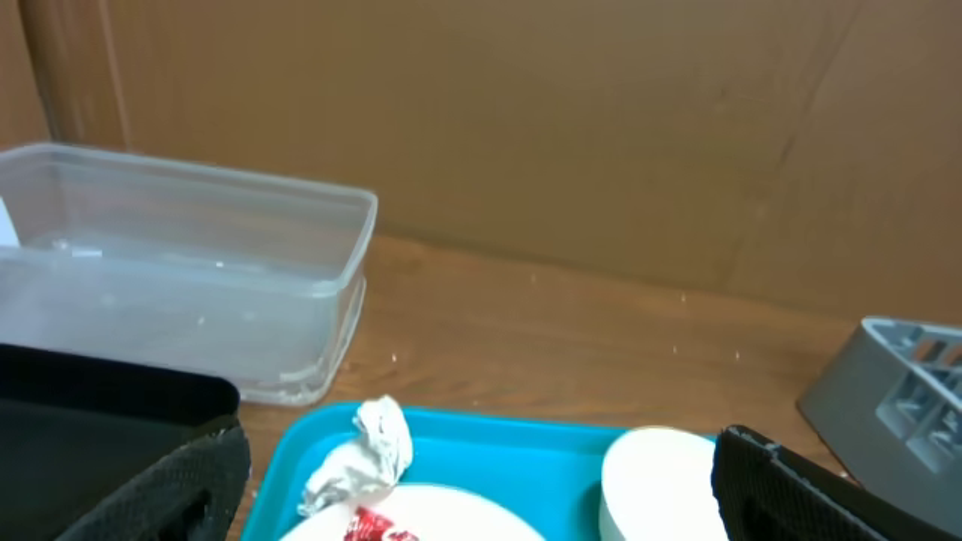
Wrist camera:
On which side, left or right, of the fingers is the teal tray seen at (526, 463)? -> Right
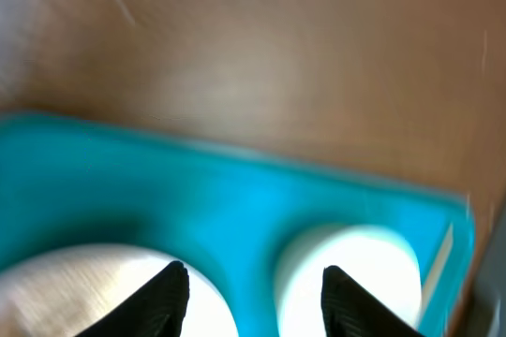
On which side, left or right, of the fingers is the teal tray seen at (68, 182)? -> Left
